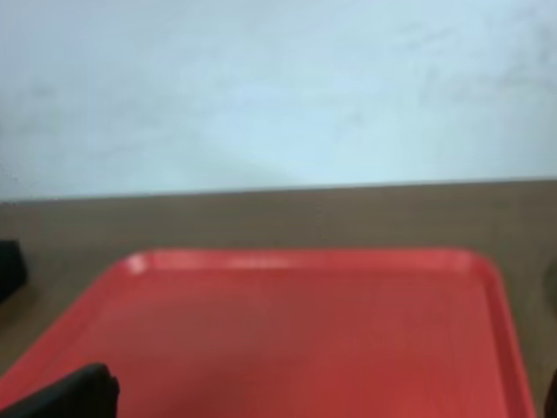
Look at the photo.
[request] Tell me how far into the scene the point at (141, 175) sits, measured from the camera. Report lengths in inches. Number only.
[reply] 29.1
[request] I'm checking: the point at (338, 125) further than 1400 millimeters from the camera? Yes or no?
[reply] No.
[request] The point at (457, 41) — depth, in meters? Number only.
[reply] 0.536
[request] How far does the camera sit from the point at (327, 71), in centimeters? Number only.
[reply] 59.0
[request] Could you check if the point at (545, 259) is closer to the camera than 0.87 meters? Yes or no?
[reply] Yes.
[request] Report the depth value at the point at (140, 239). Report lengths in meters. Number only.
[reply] 0.616
